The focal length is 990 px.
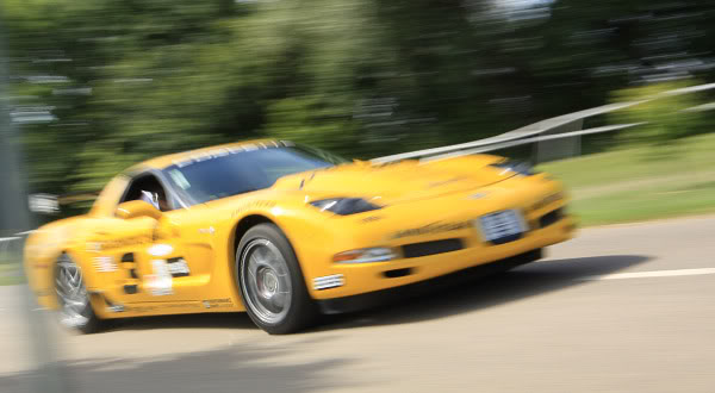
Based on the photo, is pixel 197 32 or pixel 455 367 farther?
pixel 197 32

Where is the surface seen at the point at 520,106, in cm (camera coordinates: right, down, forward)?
(304, -168, 1856)

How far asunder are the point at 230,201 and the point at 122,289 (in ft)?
4.10

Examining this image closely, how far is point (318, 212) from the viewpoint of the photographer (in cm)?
531

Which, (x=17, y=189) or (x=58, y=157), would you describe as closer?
(x=17, y=189)

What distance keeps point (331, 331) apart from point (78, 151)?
15.9m

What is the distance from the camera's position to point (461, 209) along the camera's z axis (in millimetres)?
5363

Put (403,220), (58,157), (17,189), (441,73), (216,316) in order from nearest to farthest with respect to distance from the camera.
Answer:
(17,189) < (403,220) < (216,316) < (441,73) < (58,157)

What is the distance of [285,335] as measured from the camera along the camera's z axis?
555cm

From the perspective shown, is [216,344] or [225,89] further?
[225,89]

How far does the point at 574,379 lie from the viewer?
3.80 meters

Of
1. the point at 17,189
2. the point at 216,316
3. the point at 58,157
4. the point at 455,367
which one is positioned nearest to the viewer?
the point at 17,189

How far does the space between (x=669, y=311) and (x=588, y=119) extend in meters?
9.33

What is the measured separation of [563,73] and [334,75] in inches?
175

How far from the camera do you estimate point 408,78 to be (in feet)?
55.5

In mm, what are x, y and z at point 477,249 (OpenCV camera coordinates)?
(635, 281, 5277)

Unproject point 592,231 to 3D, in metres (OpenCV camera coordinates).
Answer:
(1.92, 0.29, 8.12)

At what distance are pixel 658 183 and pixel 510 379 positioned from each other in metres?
6.82

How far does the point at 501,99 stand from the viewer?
18.3m

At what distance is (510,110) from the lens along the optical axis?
60.5 ft

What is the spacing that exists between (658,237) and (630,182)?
12.6ft

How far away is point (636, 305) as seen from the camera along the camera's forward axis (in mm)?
4949

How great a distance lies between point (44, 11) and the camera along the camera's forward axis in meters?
20.1
